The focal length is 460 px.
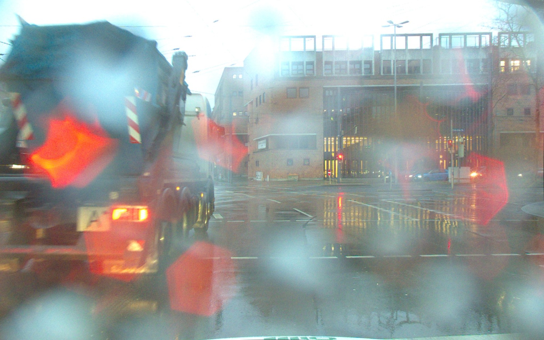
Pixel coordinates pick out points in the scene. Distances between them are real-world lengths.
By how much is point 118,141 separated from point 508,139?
3246 inches

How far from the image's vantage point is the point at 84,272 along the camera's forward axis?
5102 millimetres

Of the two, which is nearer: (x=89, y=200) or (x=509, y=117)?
(x=89, y=200)

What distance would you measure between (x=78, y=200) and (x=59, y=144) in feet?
4.37

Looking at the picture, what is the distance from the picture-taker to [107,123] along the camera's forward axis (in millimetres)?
5968

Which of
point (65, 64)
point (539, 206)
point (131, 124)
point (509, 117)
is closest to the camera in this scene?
point (65, 64)

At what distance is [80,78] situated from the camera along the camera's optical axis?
5847 mm

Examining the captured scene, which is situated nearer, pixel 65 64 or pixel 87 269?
pixel 87 269

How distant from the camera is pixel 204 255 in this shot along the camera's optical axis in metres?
7.96

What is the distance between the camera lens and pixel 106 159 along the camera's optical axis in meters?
6.20

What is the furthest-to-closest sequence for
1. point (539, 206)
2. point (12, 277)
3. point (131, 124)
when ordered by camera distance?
point (539, 206) > point (131, 124) > point (12, 277)

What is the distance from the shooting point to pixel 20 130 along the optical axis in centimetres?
610

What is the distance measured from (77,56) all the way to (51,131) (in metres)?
1.08

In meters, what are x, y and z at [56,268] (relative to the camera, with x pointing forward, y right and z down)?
(5.09, -2.45, 1.07)

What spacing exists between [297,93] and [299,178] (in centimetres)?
1175

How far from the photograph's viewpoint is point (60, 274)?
507 cm

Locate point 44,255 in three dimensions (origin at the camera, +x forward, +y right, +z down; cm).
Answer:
(498, -253, 92)

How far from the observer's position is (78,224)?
526 cm

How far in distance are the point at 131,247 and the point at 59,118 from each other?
212 centimetres

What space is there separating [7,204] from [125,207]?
1.62m

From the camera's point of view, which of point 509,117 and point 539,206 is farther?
point 509,117

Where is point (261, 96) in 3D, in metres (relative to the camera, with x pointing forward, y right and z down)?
(71.96, -2.28, -10.59)

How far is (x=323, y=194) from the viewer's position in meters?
27.2
